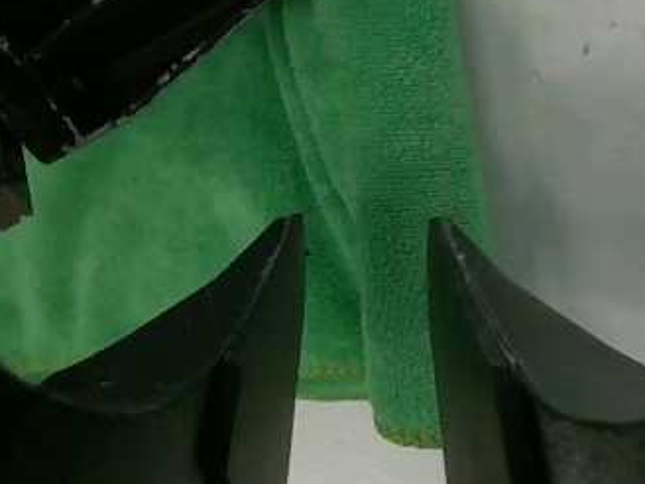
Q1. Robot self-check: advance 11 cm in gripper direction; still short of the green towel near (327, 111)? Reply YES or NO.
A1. NO.

